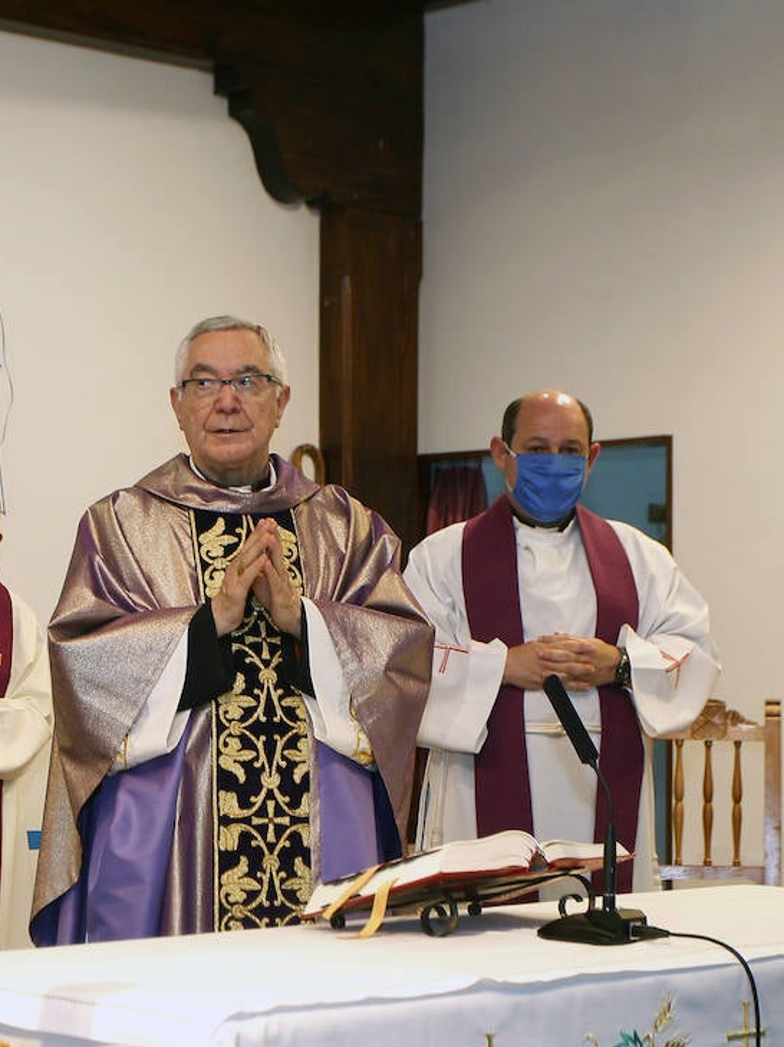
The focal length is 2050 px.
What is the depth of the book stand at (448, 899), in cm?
266.2
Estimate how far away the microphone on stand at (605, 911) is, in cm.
258.6
